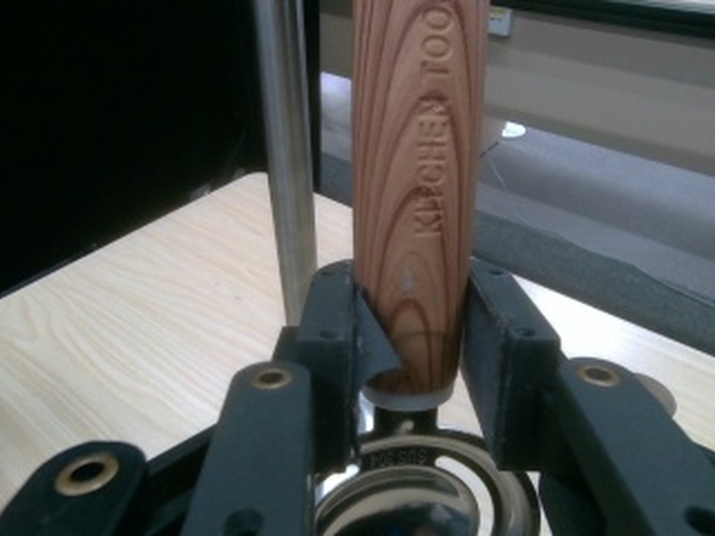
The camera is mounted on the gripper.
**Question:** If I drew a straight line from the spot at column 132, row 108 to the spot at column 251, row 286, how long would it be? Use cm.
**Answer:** 97.4 centimetres

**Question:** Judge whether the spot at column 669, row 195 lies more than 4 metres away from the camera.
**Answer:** no

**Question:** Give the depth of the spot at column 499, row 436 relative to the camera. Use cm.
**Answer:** 7.9 centimetres

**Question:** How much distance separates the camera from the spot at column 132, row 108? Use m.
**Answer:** 1.244 metres

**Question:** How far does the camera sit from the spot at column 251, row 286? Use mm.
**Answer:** 505 millimetres

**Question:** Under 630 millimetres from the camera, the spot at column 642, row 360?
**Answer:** yes

